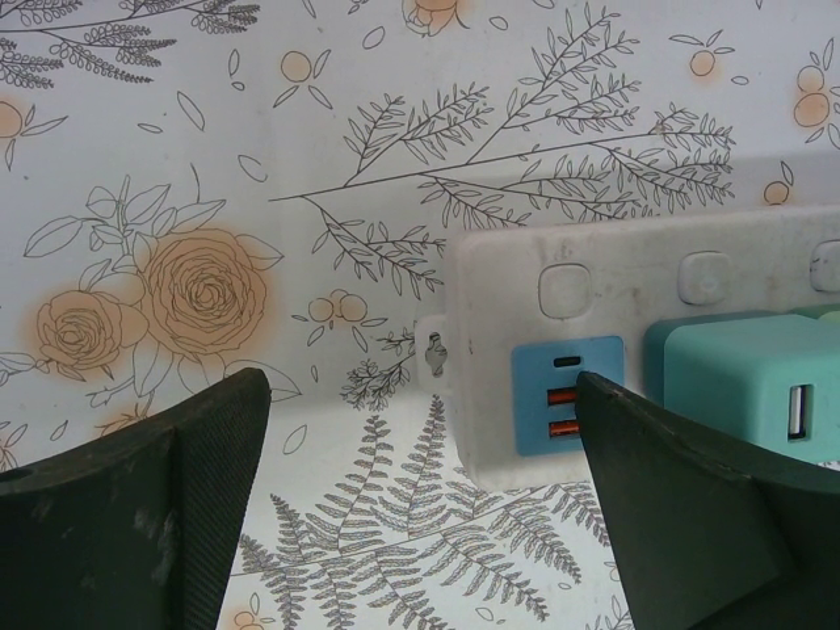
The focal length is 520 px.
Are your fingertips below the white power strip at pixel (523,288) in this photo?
Yes.
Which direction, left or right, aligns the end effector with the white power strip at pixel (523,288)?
Right.
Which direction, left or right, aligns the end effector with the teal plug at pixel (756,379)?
Right.
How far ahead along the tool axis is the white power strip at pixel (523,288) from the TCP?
18 mm.
